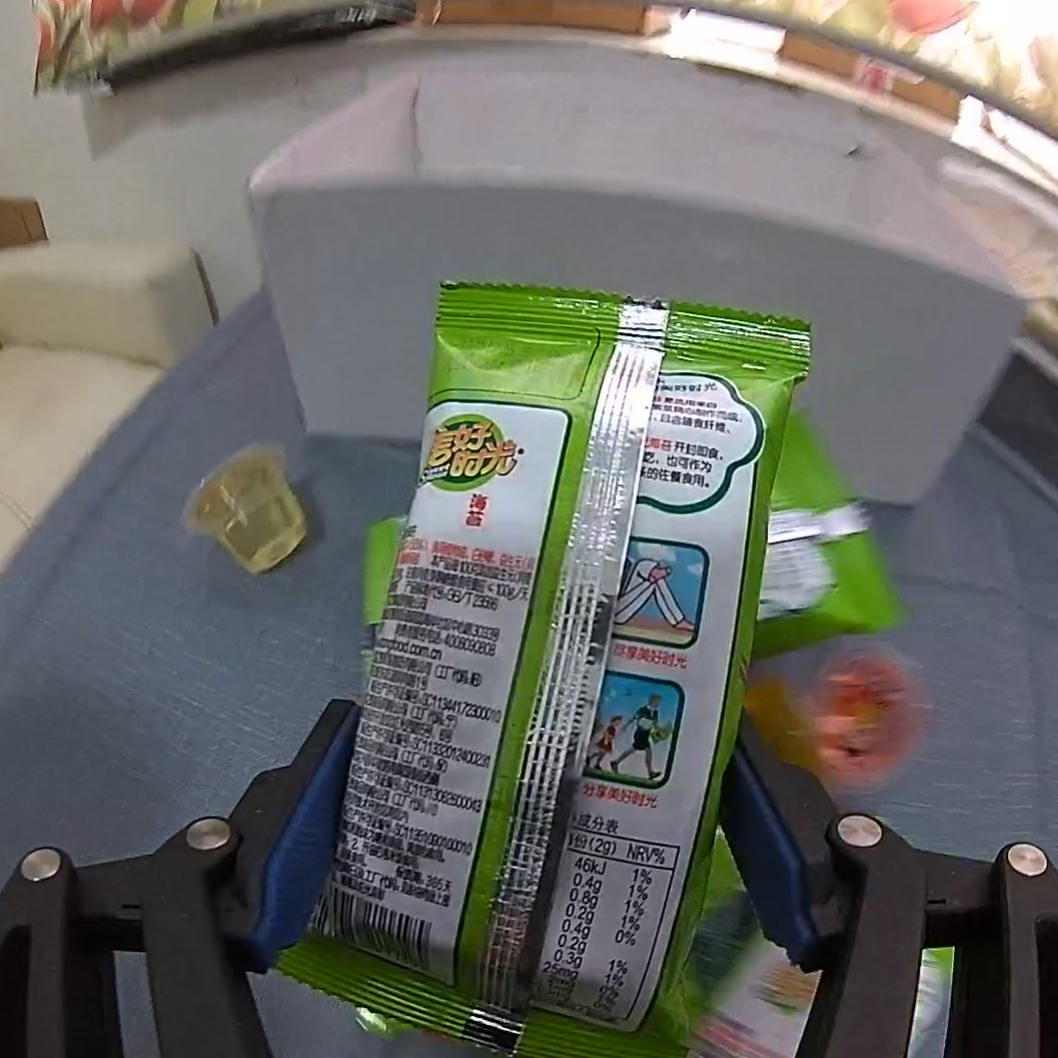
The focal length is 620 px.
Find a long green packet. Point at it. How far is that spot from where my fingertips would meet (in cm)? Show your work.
Where the fingertips would meet: pixel (534, 719), depth ≈ 12.9 cm
Long green packet: pixel (514, 891), depth ≈ 8.4 cm
Ahead = object depth − fingertip depth = 8.4 − 12.9 = -4.5 cm
Right of the fingertips ≈ -0.3 cm
Down from the fingertips ≈ 1.6 cm
Straight-line distance = √(ahead² + right² + down²) = √((-4.5)² + (-0.3)² + 1.6²) = 4.8 cm
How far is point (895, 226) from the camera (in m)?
0.255
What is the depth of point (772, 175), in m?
0.307
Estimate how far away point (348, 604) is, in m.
0.217
